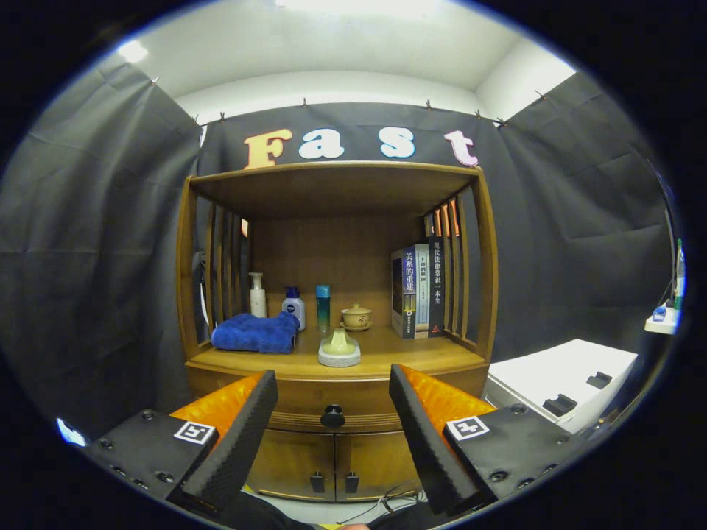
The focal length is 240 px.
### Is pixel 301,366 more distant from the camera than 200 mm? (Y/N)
Y

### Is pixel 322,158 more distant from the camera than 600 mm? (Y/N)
Y

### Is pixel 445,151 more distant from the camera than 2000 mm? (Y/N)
N

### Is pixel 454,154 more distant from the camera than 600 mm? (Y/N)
Y

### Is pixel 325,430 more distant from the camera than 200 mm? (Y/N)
Y

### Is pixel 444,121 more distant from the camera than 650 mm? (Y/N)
Y

